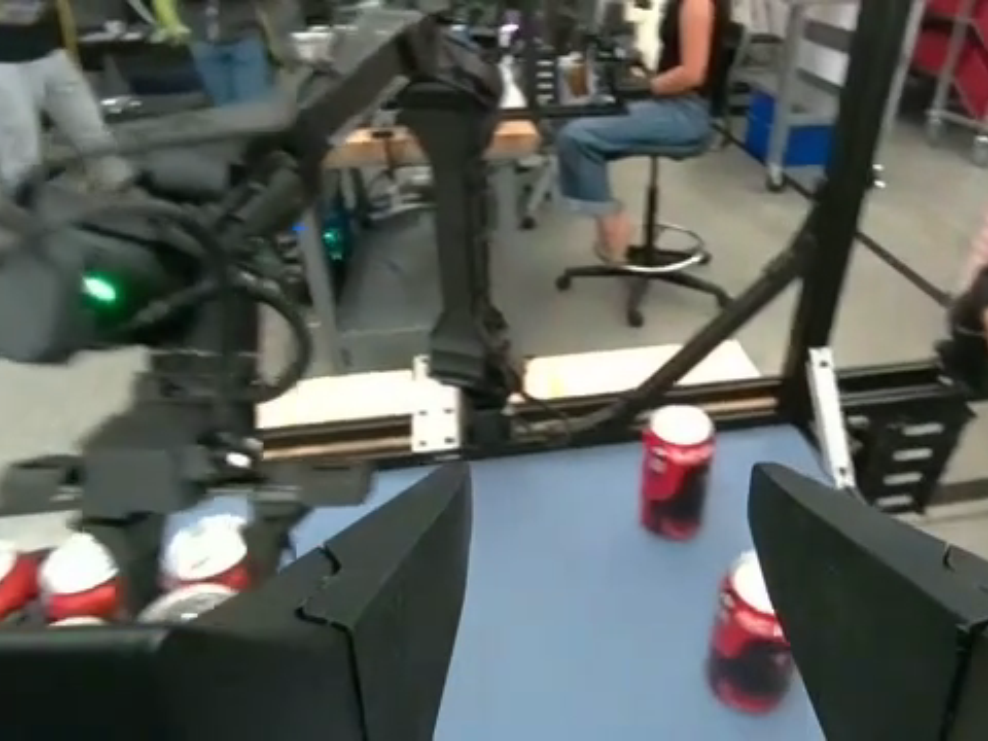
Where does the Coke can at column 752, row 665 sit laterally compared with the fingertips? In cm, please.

Close to 13.5 cm right.

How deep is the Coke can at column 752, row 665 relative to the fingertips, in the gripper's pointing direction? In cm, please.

The Coke can at column 752, row 665: 28.2 cm.

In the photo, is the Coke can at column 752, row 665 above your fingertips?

No.

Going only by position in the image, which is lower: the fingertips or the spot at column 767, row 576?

The spot at column 767, row 576 is lower in the image.

